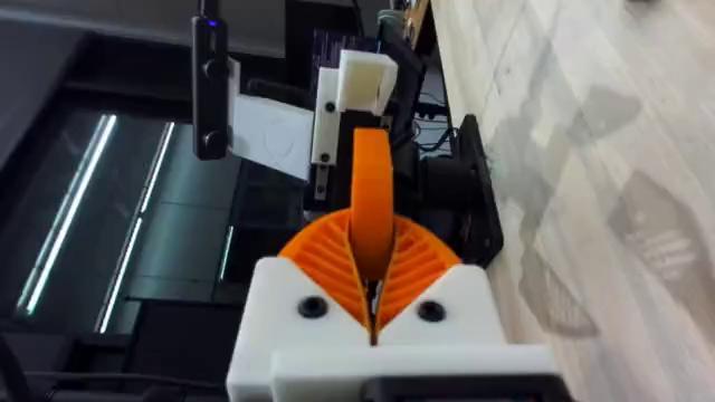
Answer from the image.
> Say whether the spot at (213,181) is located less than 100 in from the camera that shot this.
No
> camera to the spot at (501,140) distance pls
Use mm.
442
